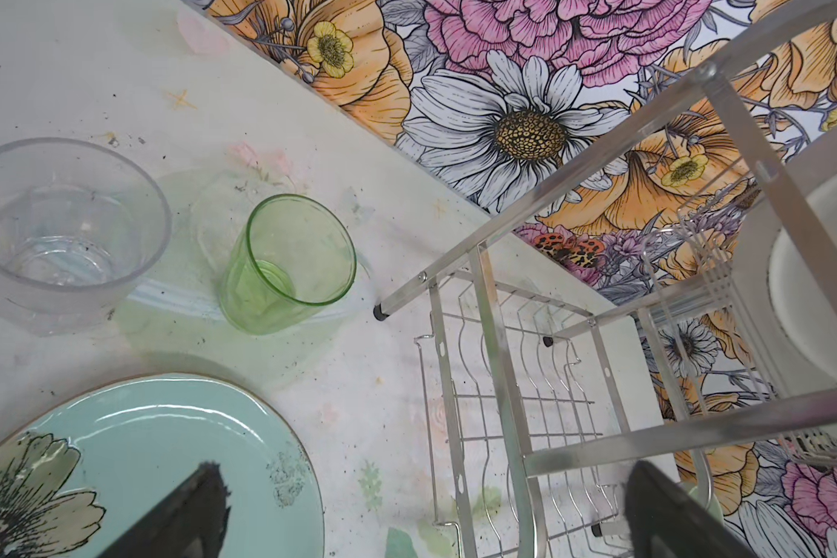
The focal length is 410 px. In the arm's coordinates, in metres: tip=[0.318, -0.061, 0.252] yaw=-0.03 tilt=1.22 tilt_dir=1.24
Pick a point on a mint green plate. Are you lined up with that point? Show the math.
Mint green plate: at (65, 485)
Where the gripper would land if it went straight down: (160, 553)
Offset right in the image ~ -0.059 m
Offset up in the image ~ 0.026 m
Image right, in the arm's axes = (cos(yaw), sin(yaw)) = (cos(-0.03), sin(-0.03)) = (1.000, -0.030)
Image up, in the arm's axes = (-sin(yaw), cos(yaw)) = (0.030, 1.000)
Move = offset right * image right + offset up * image up = -0.059 * (1.000, -0.030) + 0.026 * (0.030, 1.000) = (-0.058, 0.028) m
Target = tip + move = (0.318, -0.061) + (-0.058, 0.028) = (0.260, -0.033) m
Length of the move = sqrt((-0.058)**2 + 0.028**2) = 0.064 m
Lined up (within 0.02 m)? 0.064 >= 0.02, so no
